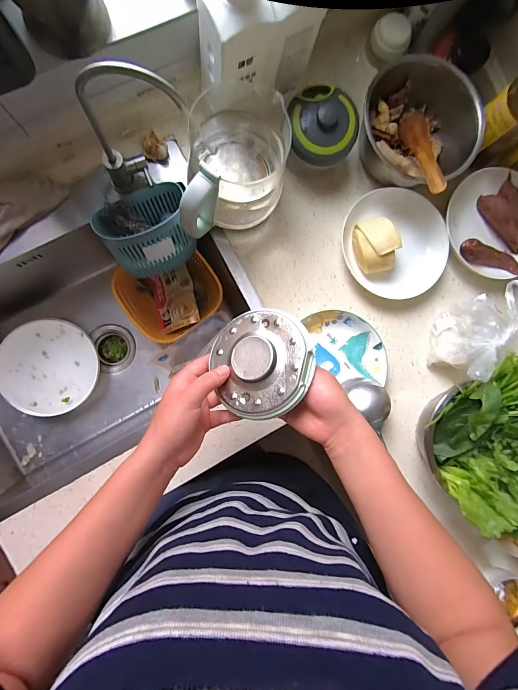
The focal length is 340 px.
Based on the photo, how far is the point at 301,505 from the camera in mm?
468

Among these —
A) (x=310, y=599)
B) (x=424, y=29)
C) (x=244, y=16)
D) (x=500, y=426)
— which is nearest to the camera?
(x=310, y=599)

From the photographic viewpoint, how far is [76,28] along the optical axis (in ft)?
1.367

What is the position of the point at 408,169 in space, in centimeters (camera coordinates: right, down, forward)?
(27.7, -32.7, 63.8)

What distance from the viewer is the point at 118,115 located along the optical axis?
0.564 m

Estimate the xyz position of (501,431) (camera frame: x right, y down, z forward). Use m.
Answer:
(0.379, 0.136, 0.535)

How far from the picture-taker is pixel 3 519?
0.579 meters

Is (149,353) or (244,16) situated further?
(149,353)

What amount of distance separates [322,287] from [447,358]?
0.856 feet

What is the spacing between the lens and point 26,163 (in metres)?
0.554

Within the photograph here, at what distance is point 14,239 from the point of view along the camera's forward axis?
0.583 metres

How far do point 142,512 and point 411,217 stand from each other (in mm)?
641

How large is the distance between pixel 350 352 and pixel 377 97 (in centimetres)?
45.8

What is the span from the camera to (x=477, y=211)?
68.0 cm

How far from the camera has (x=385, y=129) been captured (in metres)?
0.629

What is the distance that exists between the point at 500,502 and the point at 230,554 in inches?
18.08

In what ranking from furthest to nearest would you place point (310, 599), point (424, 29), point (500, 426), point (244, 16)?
point (424, 29)
point (500, 426)
point (244, 16)
point (310, 599)

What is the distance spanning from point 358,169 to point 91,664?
75.6cm

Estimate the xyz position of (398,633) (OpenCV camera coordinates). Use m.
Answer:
(0.092, 0.190, 0.225)

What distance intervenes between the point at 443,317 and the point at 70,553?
674 millimetres

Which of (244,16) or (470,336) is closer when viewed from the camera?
(244,16)

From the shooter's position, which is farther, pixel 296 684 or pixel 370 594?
pixel 370 594

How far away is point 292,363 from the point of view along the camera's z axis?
1.263ft
